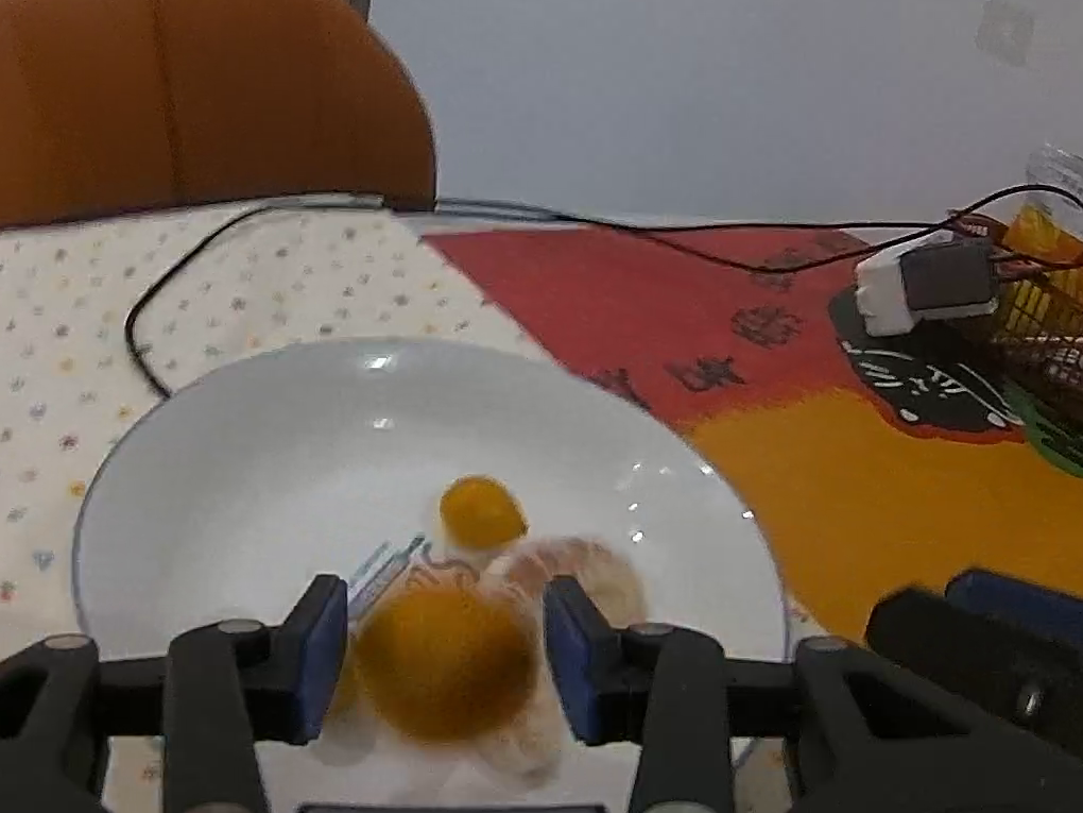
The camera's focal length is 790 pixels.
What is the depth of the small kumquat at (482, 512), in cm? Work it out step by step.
True span ≈ 2.4 cm
Opposite edges: (446, 536), (511, 494)
Apparent span = √((511 − 446)² + (536 − 494)²) = 77 px
Distance = focal length × true span ÷ apparent span = 790 × 2.4 ÷ 77 = 24.6 cm
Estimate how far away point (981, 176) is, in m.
0.578
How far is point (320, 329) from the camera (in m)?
0.364
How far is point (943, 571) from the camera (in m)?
0.291
